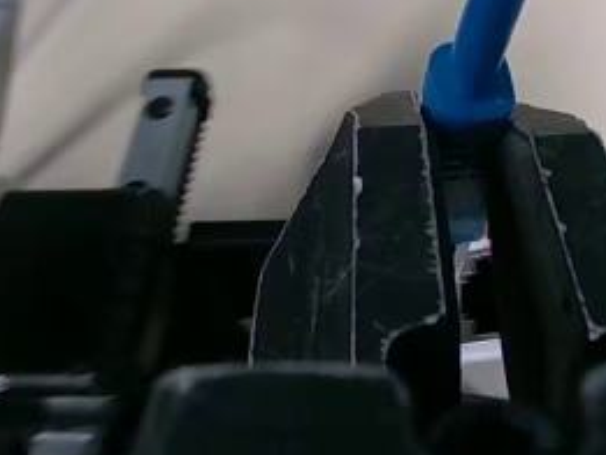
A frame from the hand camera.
Tell which is farther away: pixel (x=147, y=154) or pixel (x=456, y=70). Reply in plain English.
=> Between pixel (x=456, y=70) and pixel (x=147, y=154), the one that lies farther from the camera is pixel (x=147, y=154).
If I'm looking through this camera, how far away is pixel (x=207, y=12)? Reply in plain English.
=> The z-distance from the camera to pixel (x=207, y=12) is 244 mm.
Assess if pixel (x=498, y=75) is at a larger distance from the camera than pixel (x=247, y=12). Reply YES or NO.
=> NO
What is the depth value of pixel (x=493, y=191)? Reply in plain English.
=> From the viewpoint of this photo, pixel (x=493, y=191) is 97 mm away.
